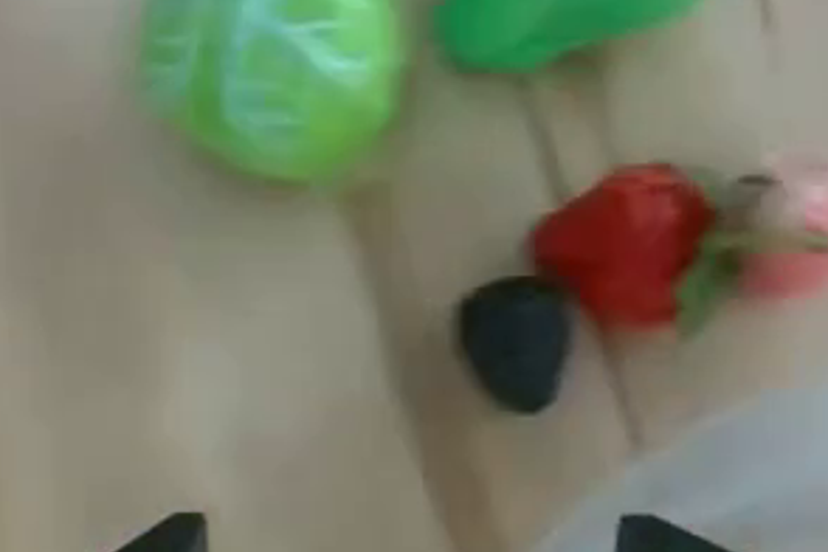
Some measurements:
Setting something down next to the green ball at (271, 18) but not between the strawberry at (615, 243) and the green ball, which side of the green ball should it go, left or right? -> left
Seen from the camera, in which direction would pushing the strawberry at (615, 243) sideways first bring it nearer to the green ball: left or right? -> left
